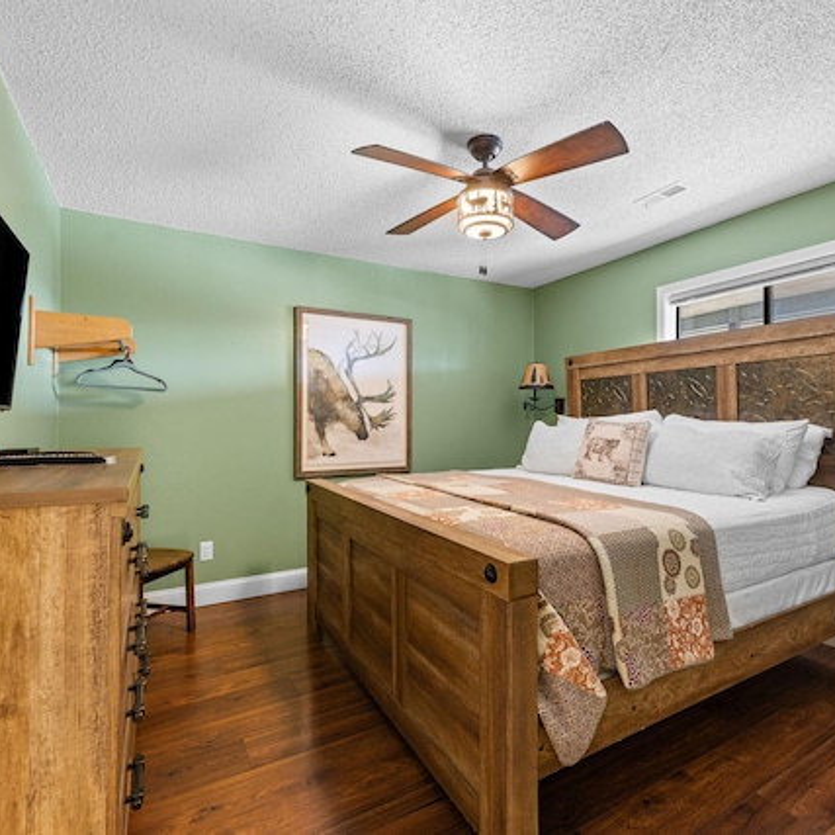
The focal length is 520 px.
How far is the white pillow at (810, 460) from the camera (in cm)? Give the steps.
Edge pixels: (822, 425), (794, 489)
Real size ≈ 34.6 cm
Size in pixels = √((822 − 794)² + (489 − 425)²) = 70 px
Depth = focal length × real size ÷ size in pixels = 520 × 34.6 ÷ 70 = 257.0 cm
